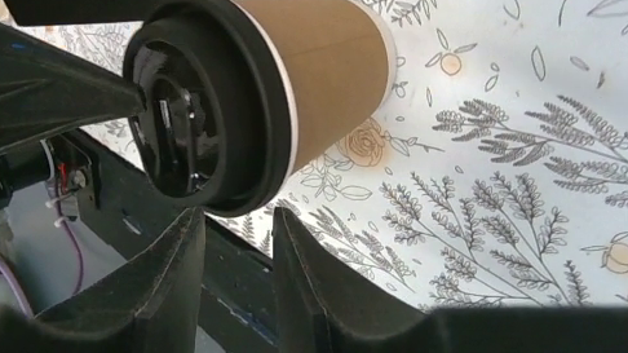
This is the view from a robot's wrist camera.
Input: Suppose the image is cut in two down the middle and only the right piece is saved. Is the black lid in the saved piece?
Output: No.
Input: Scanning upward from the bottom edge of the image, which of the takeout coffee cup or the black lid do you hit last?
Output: The takeout coffee cup.
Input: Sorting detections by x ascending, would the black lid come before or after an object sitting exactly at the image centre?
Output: Before.
